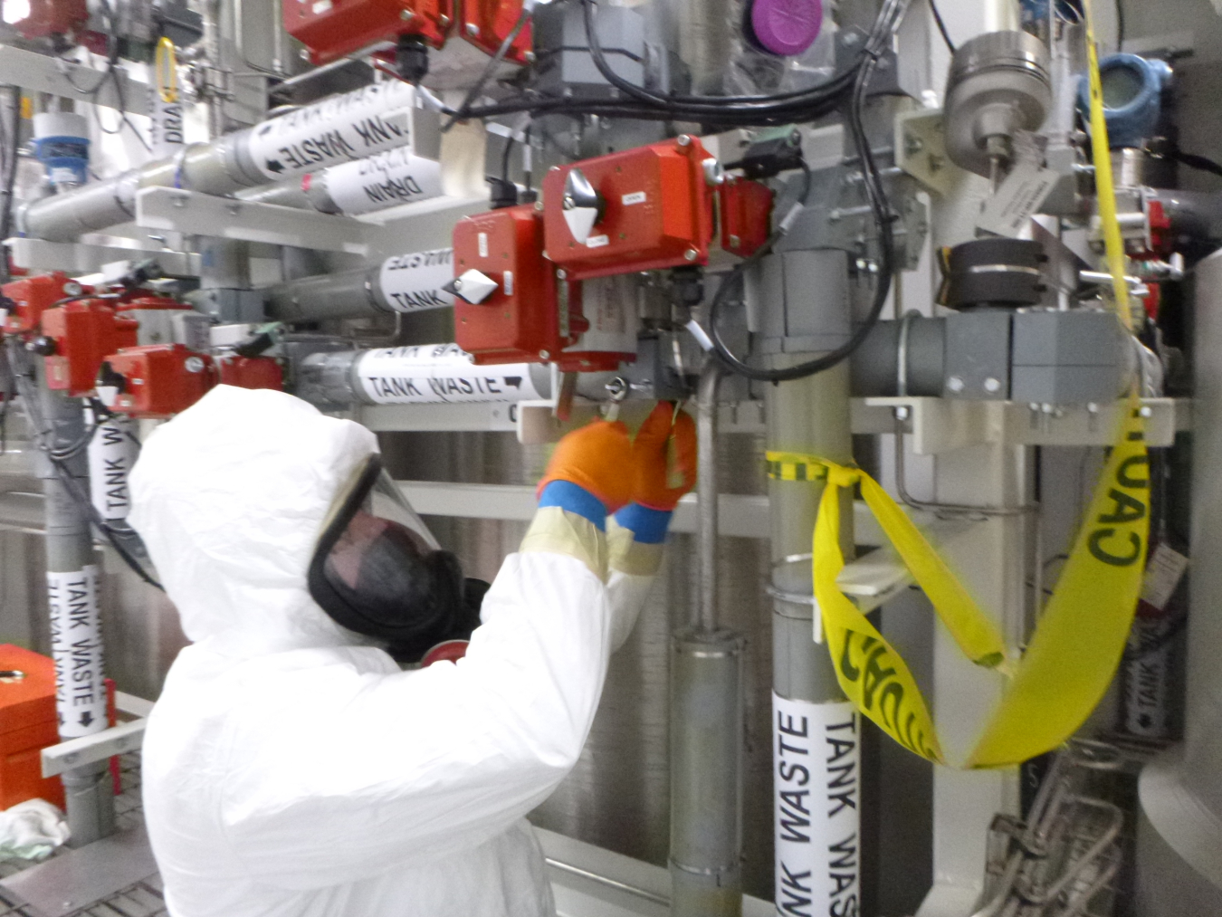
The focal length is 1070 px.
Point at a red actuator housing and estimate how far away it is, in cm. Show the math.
Position in the image: (178, 378)
Edge pixels: (98, 383), (281, 370)
Span in the image = √((281 - 98)² + (383 - 370)²) = 183 px
True span ≈ 27.7 cm
Distance from the camera = focal length × true span / span in the image = 1070 × 27.7 / 183 = 162.0 cm
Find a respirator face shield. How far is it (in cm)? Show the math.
Position in the image: (387, 568)
Edge pixels: (338, 492), (439, 642)
Span in the image = √((439 - 338)² + (642 - 492)²) = 181 px
True span ≈ 18.8 cm
Distance from the camera = focal length × true span / span in the image = 1070 × 18.8 / 181 = 111.1 cm
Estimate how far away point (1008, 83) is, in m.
0.921
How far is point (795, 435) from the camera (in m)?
1.022
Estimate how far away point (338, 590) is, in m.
1.054
